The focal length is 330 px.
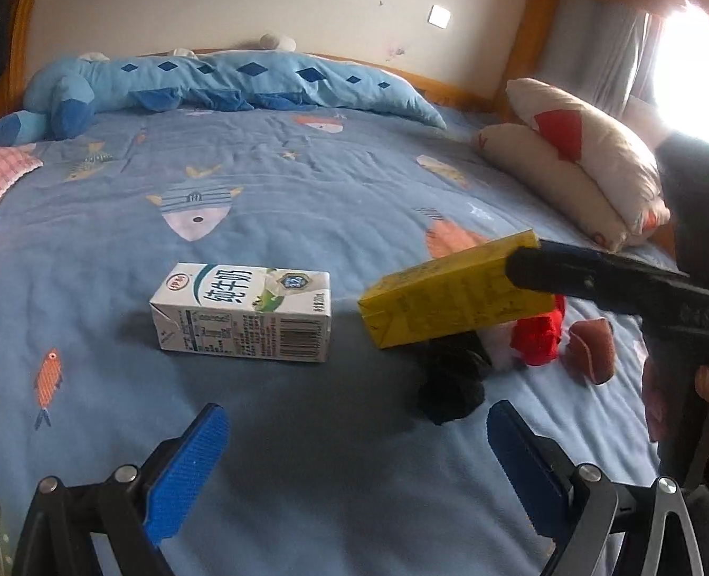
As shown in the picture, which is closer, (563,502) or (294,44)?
(563,502)

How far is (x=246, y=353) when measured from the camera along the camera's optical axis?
0.190 metres

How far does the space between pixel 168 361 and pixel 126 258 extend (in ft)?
0.442

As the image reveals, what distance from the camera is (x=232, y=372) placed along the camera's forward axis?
7.34 inches

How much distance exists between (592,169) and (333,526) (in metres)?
0.858

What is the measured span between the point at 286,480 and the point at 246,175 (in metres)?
0.414

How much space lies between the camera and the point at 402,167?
0.607 metres

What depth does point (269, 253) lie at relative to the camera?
29.2cm

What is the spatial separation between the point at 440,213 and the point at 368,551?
0.419m

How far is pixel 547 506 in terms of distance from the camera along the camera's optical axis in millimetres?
60

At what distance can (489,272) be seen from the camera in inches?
6.65

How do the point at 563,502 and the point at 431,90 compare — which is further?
the point at 431,90

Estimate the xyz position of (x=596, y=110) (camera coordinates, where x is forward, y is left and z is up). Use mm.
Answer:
(596, -648, 503)

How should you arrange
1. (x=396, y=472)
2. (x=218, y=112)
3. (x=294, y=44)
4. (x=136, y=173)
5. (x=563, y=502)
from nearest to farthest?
(x=563, y=502), (x=396, y=472), (x=136, y=173), (x=218, y=112), (x=294, y=44)

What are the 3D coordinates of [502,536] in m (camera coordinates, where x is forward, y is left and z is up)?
(0.136, -0.089, -0.146)

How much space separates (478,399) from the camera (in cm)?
17.4

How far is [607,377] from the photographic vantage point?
0.743 feet

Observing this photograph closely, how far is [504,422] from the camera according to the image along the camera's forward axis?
0.315ft

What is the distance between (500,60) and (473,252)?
1.581 metres

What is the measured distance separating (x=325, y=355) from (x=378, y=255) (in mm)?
155

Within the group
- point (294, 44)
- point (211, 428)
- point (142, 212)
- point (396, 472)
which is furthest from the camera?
point (294, 44)

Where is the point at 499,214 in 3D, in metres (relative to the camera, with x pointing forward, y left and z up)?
(0.531, -0.257, 0.135)

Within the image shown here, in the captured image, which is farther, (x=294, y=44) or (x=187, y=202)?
(x=294, y=44)
